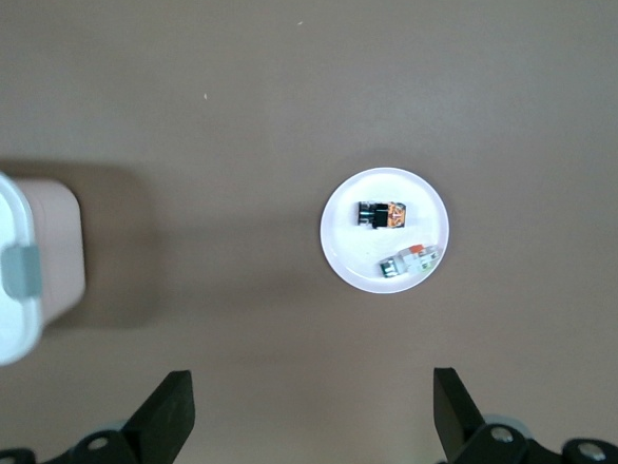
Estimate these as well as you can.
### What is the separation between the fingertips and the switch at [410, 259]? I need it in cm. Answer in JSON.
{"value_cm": 43.4}

